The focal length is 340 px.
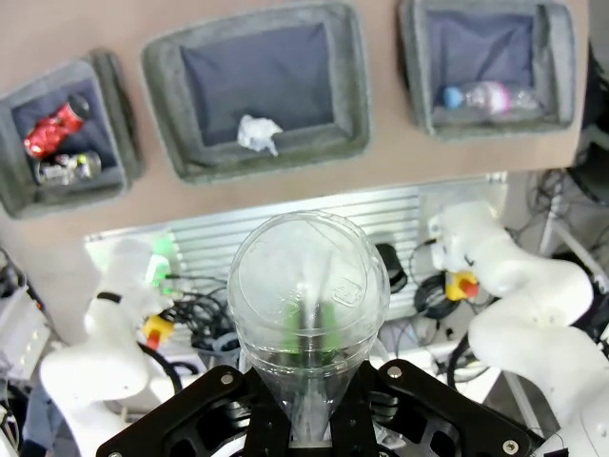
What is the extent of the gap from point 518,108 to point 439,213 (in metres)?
0.356

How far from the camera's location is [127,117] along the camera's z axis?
0.462 m

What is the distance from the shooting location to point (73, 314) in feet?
6.364

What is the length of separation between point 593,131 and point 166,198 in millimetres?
1874

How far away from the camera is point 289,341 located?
92 mm

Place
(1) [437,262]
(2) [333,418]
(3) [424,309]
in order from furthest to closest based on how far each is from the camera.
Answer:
1. (3) [424,309]
2. (1) [437,262]
3. (2) [333,418]

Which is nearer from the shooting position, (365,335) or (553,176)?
(365,335)

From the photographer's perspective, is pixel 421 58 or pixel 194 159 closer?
pixel 421 58

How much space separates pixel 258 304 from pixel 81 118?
0.508 m

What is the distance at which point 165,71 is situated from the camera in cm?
43.4

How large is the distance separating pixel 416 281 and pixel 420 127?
1.739ft

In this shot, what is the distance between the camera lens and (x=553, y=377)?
36.2cm

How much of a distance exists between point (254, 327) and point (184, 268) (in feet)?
2.598

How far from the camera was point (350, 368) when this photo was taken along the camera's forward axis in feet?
0.302

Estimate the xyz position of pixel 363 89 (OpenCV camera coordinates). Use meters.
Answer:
(0.080, -0.194, 0.426)

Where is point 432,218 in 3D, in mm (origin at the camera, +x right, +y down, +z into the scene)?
(306, -43, 786)

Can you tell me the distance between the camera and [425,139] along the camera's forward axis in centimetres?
54.0

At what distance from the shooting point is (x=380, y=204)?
0.769 m

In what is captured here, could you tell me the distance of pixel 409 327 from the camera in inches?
39.45

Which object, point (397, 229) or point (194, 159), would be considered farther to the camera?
point (397, 229)

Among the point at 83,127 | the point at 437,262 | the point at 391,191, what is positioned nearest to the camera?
the point at 83,127

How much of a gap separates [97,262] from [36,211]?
13.22 inches

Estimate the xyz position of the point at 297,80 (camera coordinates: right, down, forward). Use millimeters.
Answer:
(-8, -227, 473)
